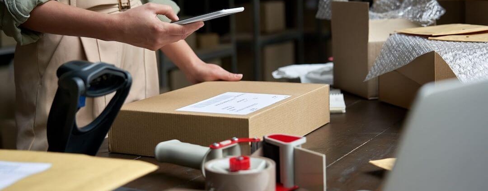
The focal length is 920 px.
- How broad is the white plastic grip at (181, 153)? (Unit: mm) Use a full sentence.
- Side to side, the width of the white plastic grip at (181, 153) is about 38mm.
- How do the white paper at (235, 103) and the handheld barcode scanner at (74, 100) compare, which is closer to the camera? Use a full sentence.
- Of the white paper at (235, 103) and the handheld barcode scanner at (74, 100), the one in front from the camera's view is the handheld barcode scanner.
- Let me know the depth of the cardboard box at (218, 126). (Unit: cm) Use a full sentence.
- Relative to the camera, the cardboard box at (218, 126) sits at a depth of 163.0cm.
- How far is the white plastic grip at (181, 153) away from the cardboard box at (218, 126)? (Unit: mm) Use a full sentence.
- In the real scene, the white plastic grip at (181, 153) and the cardboard box at (218, 126) are separated by 124mm, point to point.
